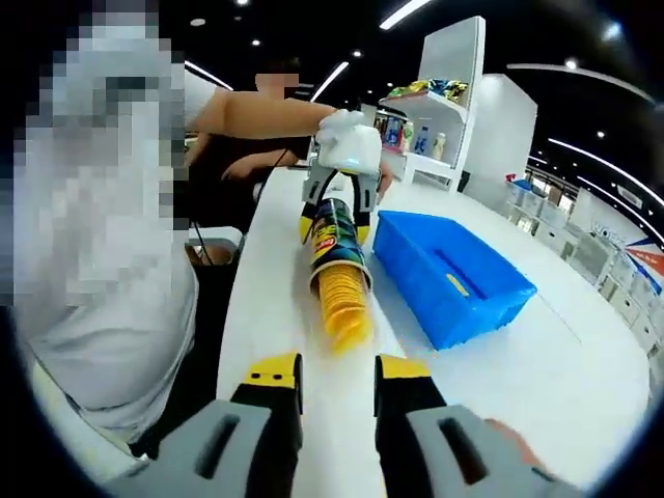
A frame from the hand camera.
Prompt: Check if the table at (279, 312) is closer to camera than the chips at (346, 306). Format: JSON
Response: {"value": false}

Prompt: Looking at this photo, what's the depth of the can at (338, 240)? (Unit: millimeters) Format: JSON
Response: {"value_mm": 251}

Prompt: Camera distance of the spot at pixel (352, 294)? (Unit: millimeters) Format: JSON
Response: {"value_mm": 194}

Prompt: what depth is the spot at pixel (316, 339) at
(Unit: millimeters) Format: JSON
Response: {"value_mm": 203}

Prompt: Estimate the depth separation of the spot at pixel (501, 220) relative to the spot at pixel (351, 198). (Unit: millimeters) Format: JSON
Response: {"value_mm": 220}

